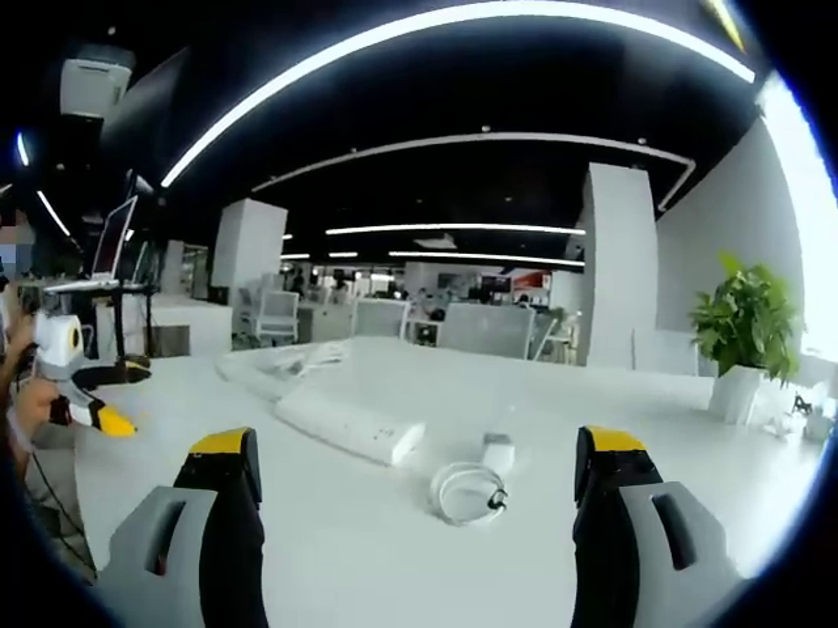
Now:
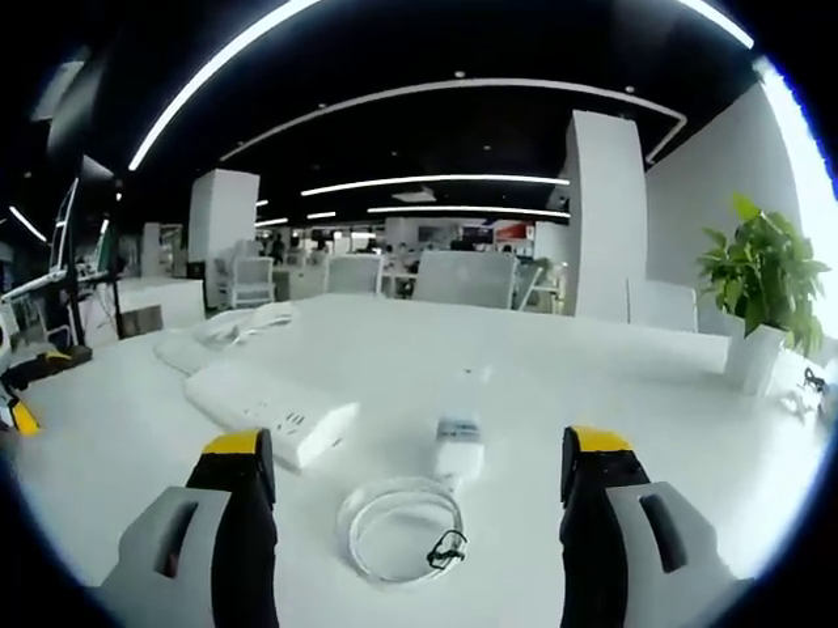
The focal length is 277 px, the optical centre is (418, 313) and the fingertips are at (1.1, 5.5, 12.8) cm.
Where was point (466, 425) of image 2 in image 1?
[502, 436]
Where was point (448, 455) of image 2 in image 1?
[491, 454]
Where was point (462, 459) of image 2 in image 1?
[500, 456]
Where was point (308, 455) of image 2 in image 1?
[398, 456]
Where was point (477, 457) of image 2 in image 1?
[510, 454]
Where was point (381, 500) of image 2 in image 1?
[453, 478]
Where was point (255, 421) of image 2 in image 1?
[353, 435]
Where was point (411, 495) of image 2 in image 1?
[472, 474]
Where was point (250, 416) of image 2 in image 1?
[347, 431]
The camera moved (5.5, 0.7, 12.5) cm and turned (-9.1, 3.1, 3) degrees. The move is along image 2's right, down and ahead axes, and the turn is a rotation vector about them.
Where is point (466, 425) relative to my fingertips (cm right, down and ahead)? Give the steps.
In image 1: (502, 436)
Lens distortion: too large to triangulate
Estimated depth: about 19.8 cm
Right of the camera: about 3.7 cm
Down from the camera: about 8.7 cm
From the fingertips = (right, down, depth) - fingertips = (3.7, 8.7, 19.8) - (1.1, 5.5, 12.8) = (2.6, 3.2, 7.0) cm
Between the fingers? no
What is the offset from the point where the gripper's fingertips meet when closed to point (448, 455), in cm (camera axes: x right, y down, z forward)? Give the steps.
In image 1: (491, 454)
Lens distortion: too large to triangulate
Estimated depth: about 17.5 cm
Right of the camera: about 2.1 cm
Down from the camera: about 10.0 cm
From the fingertips = (right, down, depth) - fingertips = (2.1, 10.0, 17.5) - (1.1, 5.5, 12.8) = (1.0, 4.5, 4.7) cm
Between the fingers? no
